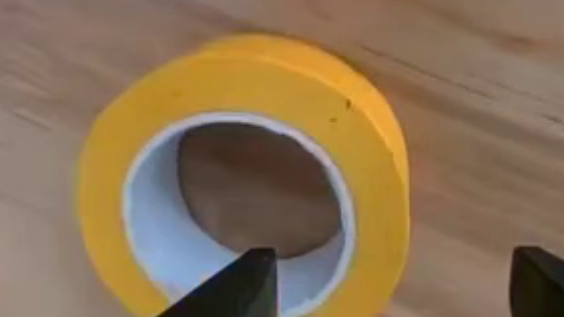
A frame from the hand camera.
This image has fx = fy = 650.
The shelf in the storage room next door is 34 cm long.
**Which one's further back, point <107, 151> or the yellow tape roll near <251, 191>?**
I think the yellow tape roll near <251, 191>.

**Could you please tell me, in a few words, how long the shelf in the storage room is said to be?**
34 cm

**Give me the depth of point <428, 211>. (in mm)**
That's 137 millimetres.

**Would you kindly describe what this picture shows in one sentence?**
A roll of yellow tape with a pale inner core lies on a wooden surface, with dark gripper tips visible at the bottom and right edges.

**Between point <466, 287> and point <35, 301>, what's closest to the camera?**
Point <466, 287>, I think.

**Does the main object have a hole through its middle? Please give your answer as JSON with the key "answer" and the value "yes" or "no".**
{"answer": "yes"}

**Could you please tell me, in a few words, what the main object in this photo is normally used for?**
Sticking or masking things

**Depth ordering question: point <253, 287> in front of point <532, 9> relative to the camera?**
yes

